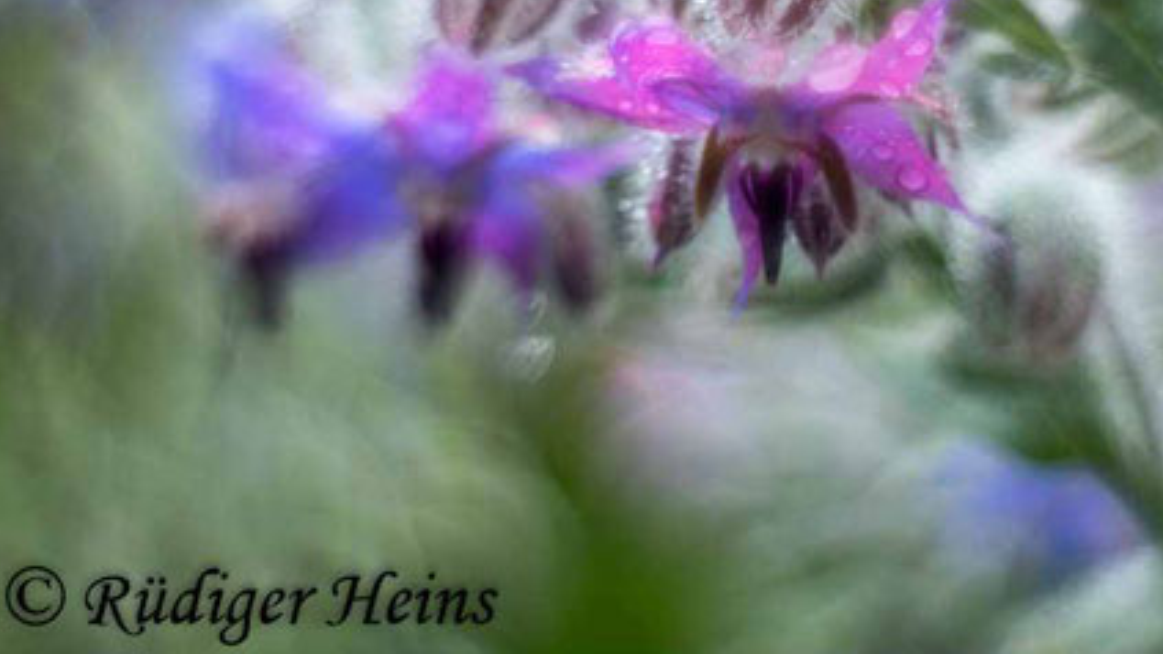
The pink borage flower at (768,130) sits 18.8cm from the camera.
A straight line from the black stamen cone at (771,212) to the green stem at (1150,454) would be 2.6cm long.
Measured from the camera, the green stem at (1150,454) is 19.7cm away.
